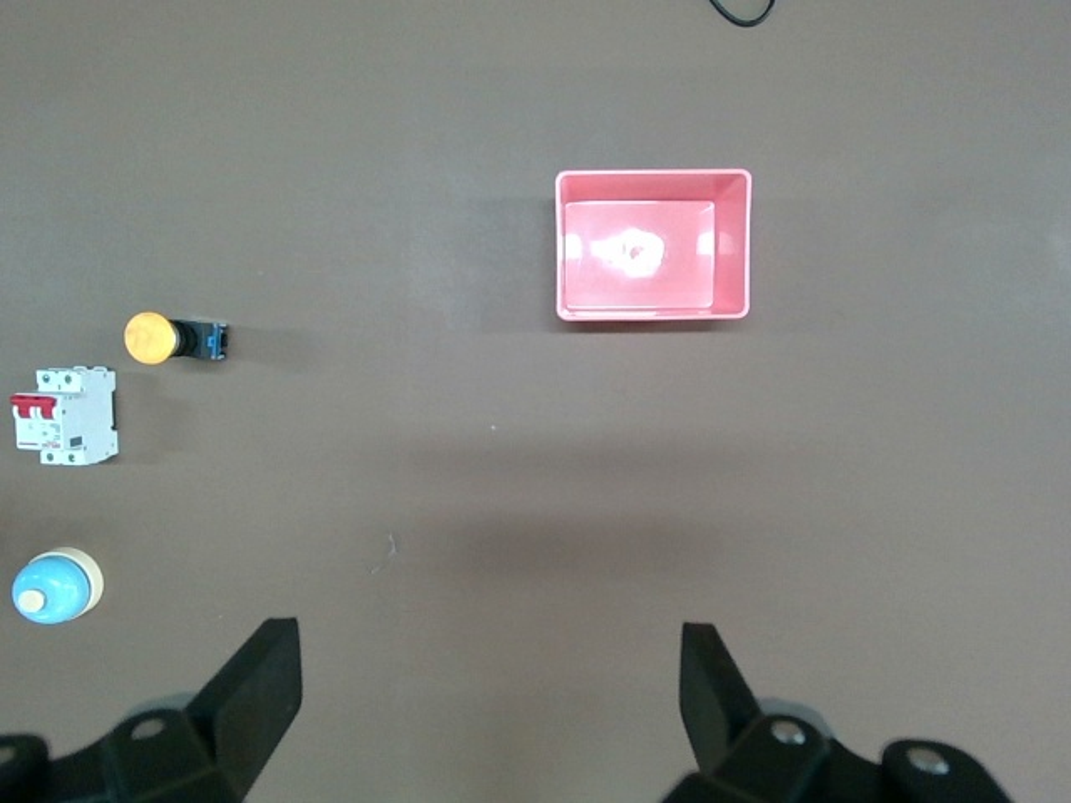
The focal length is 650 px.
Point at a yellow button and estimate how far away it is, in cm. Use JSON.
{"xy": [151, 335], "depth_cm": 47.6}
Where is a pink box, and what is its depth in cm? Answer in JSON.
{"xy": [653, 241], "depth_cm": 54.5}
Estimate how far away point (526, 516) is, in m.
0.573
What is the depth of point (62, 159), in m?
0.538
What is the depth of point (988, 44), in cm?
52.9
